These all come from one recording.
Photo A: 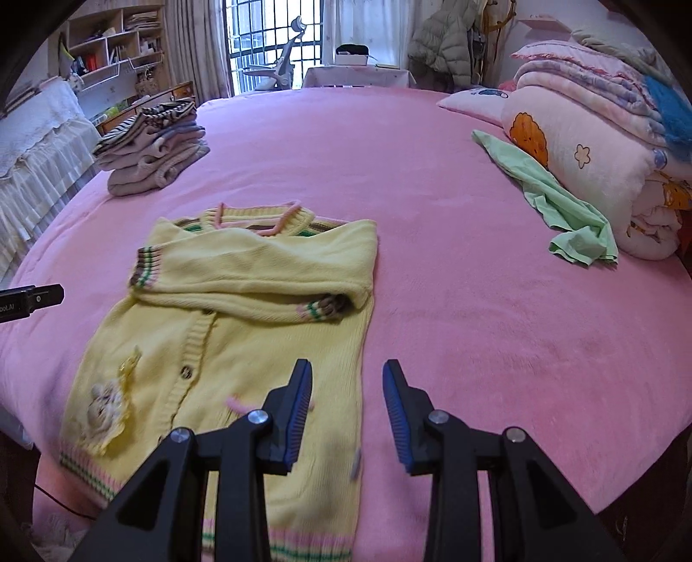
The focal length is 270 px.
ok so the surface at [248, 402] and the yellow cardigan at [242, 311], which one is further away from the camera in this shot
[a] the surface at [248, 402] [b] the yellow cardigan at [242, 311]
b
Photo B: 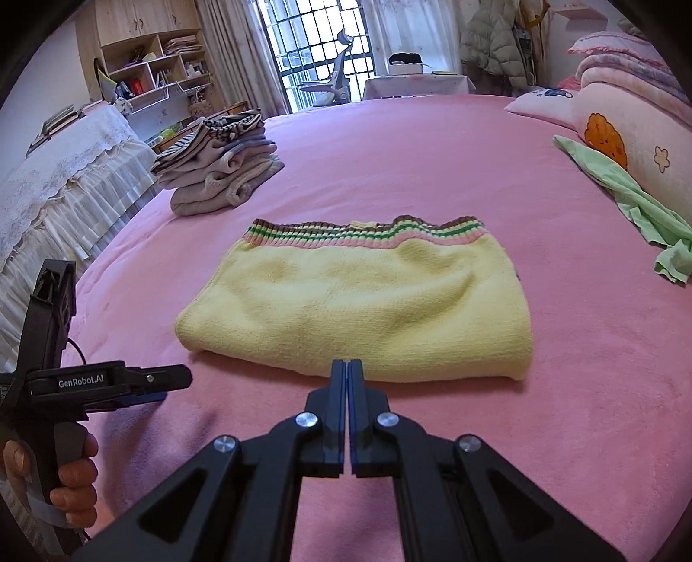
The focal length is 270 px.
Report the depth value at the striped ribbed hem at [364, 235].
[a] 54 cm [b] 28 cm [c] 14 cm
b
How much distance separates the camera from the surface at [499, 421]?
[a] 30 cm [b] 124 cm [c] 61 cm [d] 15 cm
d
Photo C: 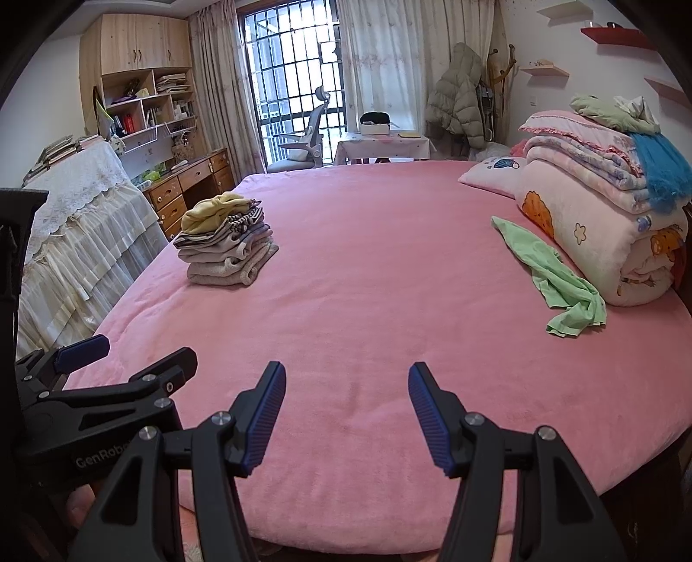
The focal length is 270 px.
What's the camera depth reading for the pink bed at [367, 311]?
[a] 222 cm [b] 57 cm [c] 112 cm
b
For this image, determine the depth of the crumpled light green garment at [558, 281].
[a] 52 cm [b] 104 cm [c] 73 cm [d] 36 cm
a
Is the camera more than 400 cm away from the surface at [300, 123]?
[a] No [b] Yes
a
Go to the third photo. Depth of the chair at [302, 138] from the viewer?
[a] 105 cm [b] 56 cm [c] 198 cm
c
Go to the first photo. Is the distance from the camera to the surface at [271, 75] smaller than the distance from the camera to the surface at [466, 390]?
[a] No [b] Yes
a
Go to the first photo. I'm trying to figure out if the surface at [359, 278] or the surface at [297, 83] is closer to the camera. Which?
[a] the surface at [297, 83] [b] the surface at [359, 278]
b
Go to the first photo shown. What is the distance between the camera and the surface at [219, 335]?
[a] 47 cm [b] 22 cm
b
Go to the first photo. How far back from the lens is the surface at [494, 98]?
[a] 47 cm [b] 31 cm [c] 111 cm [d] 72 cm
d
